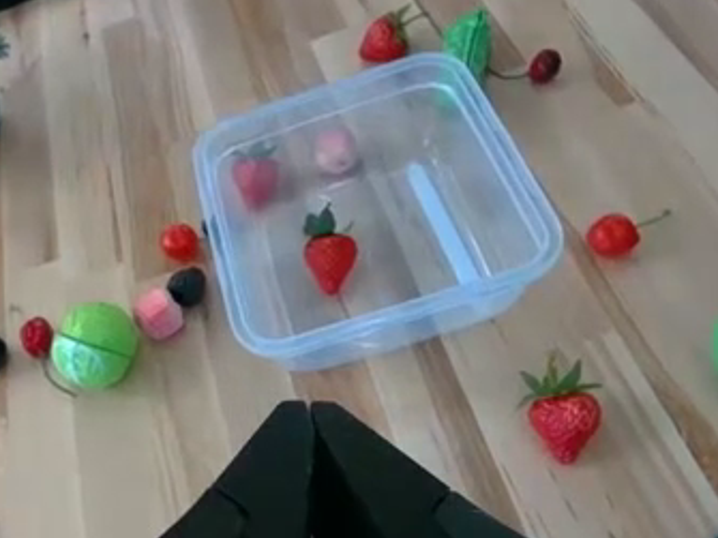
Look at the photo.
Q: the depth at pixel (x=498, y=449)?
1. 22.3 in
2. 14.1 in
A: 2
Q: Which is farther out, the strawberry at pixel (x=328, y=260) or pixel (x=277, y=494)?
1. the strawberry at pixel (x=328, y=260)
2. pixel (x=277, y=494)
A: 1
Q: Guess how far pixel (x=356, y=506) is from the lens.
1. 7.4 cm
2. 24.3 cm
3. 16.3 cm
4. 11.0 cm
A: 1
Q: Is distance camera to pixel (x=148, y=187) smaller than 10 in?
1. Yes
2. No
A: 2
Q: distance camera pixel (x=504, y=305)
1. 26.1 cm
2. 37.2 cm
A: 2
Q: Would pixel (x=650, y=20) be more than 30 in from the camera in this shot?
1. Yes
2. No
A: 2
